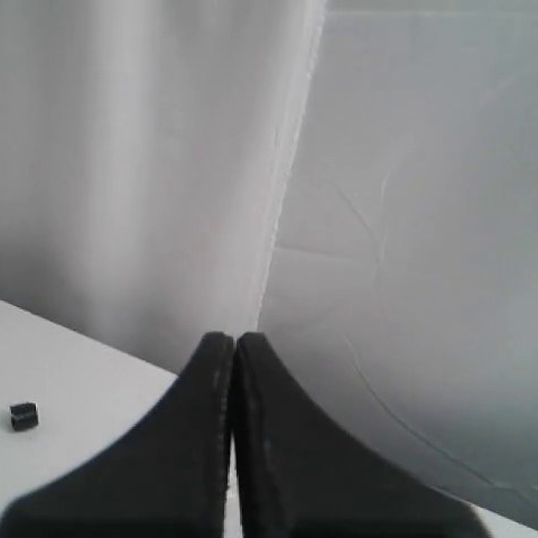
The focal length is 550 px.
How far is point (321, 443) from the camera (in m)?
0.073
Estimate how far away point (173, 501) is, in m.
0.056
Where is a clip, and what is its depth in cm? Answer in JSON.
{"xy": [22, 416], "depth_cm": 51.4}
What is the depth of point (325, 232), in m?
0.604
